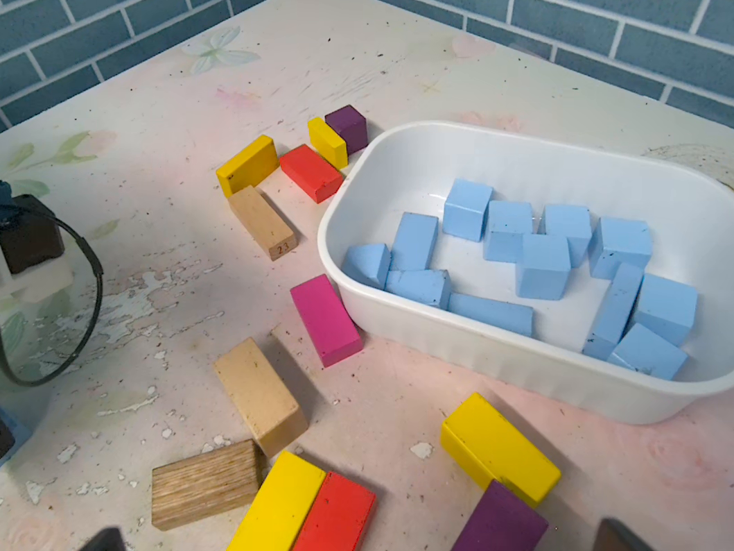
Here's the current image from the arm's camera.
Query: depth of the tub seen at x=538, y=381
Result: Roughly 10.8 inches
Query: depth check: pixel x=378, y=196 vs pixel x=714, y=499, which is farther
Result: Pixel x=378, y=196
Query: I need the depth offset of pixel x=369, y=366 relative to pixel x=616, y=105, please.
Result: Roughly -6.4 inches
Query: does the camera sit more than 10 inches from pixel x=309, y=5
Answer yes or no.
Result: Yes
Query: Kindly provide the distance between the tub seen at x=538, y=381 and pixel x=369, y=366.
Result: Roughly 4.2 inches
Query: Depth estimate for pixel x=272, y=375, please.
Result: Roughly 11.1 inches
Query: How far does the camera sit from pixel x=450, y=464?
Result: Roughly 10.8 inches
